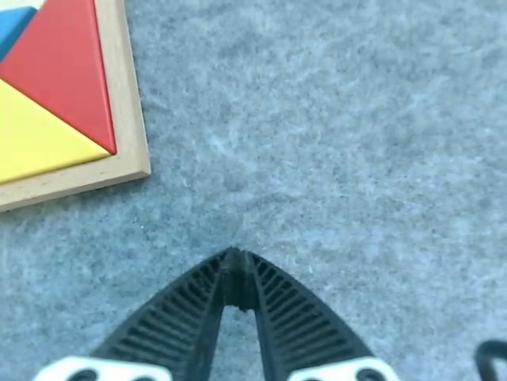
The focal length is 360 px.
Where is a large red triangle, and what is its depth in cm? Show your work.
Location: (53, 63)
Opposite edges: (13, 86), (103, 73)
Size in pixels = √((103 - 13)² + (86 - 73)²) = 91 px
Physical size ≈ 3.9 cm
Distance = focal length × physical size / size in pixels = 360 × 3.9 / 91 = 15.4 cm
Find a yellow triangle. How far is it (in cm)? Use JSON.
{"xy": [40, 143], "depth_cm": 14.2}
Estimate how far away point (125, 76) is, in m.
0.143
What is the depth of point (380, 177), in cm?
13.3
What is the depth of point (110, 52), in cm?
14.6
